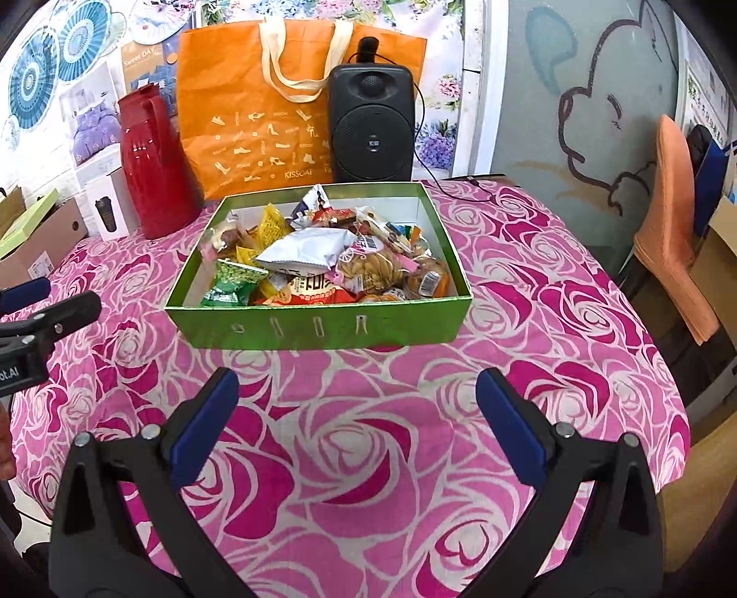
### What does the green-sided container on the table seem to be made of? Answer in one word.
Cardboard

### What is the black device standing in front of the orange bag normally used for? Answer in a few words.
Playing sound or music

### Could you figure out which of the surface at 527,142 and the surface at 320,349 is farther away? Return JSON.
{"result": "surface at 527,142"}

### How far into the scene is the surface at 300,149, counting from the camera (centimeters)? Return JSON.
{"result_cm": 44}

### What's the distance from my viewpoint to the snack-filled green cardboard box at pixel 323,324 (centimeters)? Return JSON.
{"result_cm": 24}

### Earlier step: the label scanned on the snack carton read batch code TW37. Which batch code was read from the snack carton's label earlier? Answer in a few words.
Batch code TW37

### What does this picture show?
A robot gripper faces a table with a pink rose-patterned cloth, holding an open box of packaged snacks, a red jug, an orange bag and a black speaker.

